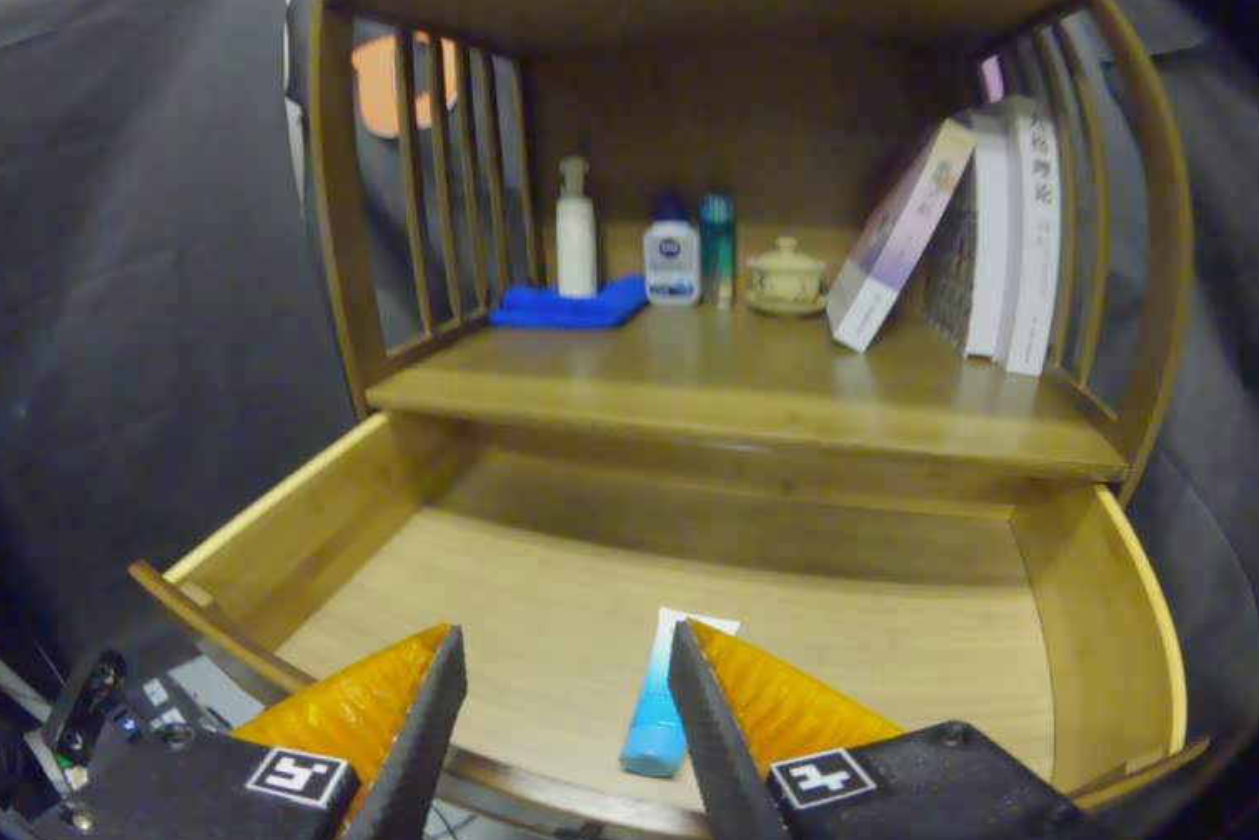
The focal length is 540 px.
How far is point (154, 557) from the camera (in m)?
0.858
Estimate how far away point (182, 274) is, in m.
0.789
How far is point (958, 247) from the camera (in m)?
0.371
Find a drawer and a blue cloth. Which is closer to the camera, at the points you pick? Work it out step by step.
Drawer: at (945, 582), depth ~ 29.1 cm
Blue cloth: at (532, 307), depth ~ 52.2 cm
Compare the depths: 29.1 < 52.2
Closer: drawer
